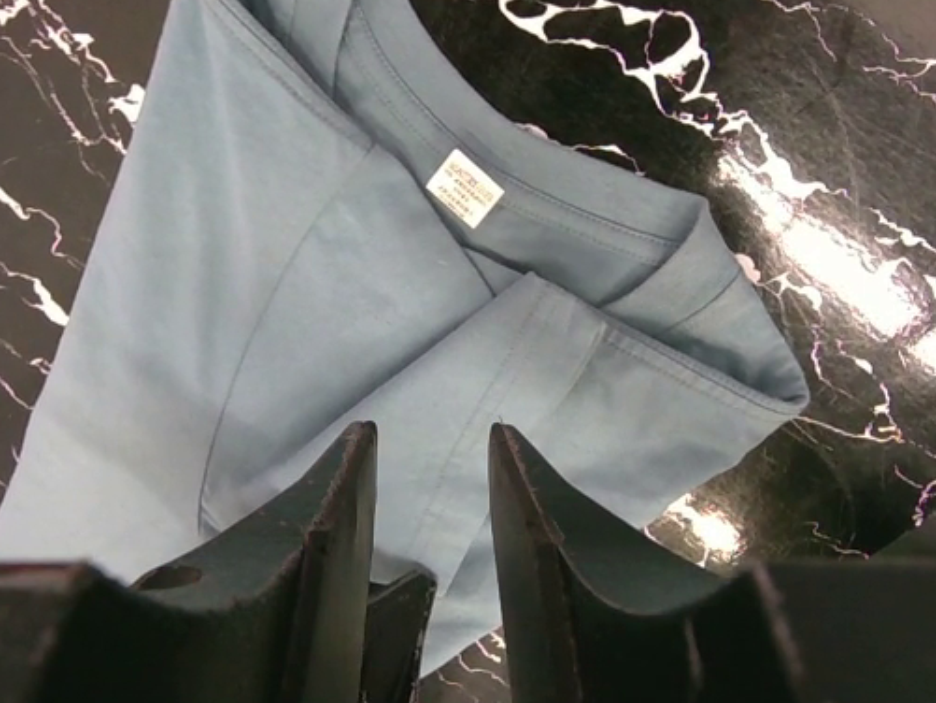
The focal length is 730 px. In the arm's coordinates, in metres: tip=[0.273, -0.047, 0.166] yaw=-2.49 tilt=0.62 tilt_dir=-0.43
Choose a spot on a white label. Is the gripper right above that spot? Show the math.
White label: at (462, 187)
Going straight down, the gripper lands at: (557, 276)
Gap right in the picture ≈ -0.038 m
Gap up in the picture ≈ 0.033 m
Picture right, in the arm's axes = (cos(yaw), sin(yaw)) = (cos(-2.49), sin(-2.49)) = (-0.795, -0.606)
Picture up, in the arm's axes = (-sin(yaw), cos(yaw)) = (0.606, -0.795)
Move = gap right · picture right + gap up · picture up = -0.038 · (-0.795, -0.606) + 0.033 · (0.606, -0.795) = (0.050, -0.003) m
Goal = tip + move = (0.273, -0.047) + (0.050, -0.003) = (0.323, -0.050) m
Length of the move = √(0.050² + (-0.003)²) = 0.050 m
Lined up (within 0.02 m)? 0.050 ≥ 0.02, so no
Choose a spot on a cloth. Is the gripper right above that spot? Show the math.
Cloth: at (279, 290)
Going straight down, the gripper lands at: (557, 276)
Gap right in the picture ≈ -0.127 m
Gap up in the picture ≈ -0.016 m
Picture right, in the arm's axes = (cos(yaw), sin(yaw)) = (cos(-2.49), sin(-2.49)) = (-0.795, -0.606)
Picture up, in the arm's axes = (-sin(yaw), cos(yaw)) = (0.606, -0.795)
Move = gap right · picture right + gap up · picture up = -0.127 · (-0.795, -0.606) + (-0.016) · (0.606, -0.795) = (0.091, 0.090) m
Goal = tip + move = (0.273, -0.047) + (0.091, 0.090) = (0.364, 0.043) m
Length of the move = √(0.091² + 0.090²) = 0.128 m
Lined up (within 0.02 m)? 0.128 ≥ 0.02, so no
